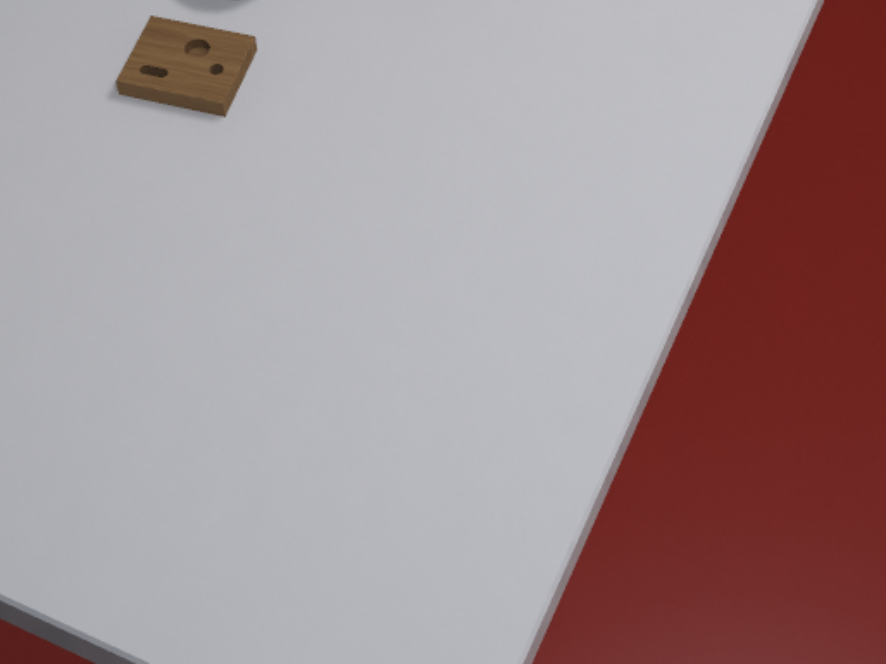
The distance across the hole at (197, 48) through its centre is 14mm.
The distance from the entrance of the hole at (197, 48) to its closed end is 7mm.
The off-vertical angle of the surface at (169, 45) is 90 deg.
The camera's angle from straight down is 33 deg.
